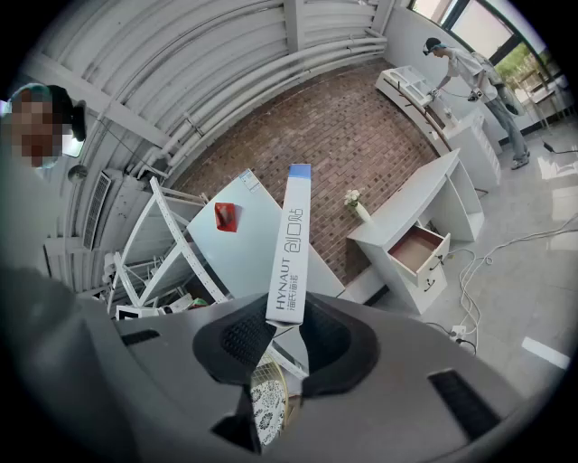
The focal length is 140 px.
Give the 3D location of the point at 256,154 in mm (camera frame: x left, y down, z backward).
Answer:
(343, -764, -1295)

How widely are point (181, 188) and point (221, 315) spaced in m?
1.877

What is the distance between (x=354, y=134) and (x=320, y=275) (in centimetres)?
146.8

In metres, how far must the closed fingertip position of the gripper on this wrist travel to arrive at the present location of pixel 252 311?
0.037

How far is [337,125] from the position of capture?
4.056ft

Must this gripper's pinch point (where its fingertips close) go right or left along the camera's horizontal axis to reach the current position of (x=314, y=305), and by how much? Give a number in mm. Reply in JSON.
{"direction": "right", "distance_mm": 22}

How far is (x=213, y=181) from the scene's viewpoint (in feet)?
4.355

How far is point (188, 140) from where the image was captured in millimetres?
1075

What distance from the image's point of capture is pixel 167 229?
90.1 cm

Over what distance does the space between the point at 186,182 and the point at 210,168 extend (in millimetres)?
366

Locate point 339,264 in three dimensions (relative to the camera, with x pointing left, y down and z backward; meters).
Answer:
(-0.465, 0.345, -1.243)

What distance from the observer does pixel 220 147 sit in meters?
1.325

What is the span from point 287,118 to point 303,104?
0.930ft

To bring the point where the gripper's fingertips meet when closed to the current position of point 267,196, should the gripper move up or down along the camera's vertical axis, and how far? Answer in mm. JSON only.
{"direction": "up", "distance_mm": 213}

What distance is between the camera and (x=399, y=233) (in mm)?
692

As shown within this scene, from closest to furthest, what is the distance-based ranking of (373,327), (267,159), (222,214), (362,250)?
(373,327)
(222,214)
(362,250)
(267,159)

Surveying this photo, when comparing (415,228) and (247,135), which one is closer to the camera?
(415,228)

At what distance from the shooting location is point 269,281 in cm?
67.5

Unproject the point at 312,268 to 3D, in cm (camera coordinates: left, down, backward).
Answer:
(-10.8, 19.8, -66.3)

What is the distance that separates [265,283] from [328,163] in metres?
1.194

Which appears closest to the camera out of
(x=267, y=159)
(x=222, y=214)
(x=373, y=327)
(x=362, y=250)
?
(x=373, y=327)

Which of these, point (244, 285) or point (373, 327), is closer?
point (373, 327)

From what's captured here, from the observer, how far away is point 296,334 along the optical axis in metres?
0.663

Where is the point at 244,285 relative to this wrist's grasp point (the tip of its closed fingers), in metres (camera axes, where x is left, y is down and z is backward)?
(0.238, 0.251, -0.574)

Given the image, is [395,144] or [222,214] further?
[395,144]

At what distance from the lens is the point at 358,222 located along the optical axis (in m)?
1.229

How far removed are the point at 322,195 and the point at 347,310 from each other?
1.265 meters
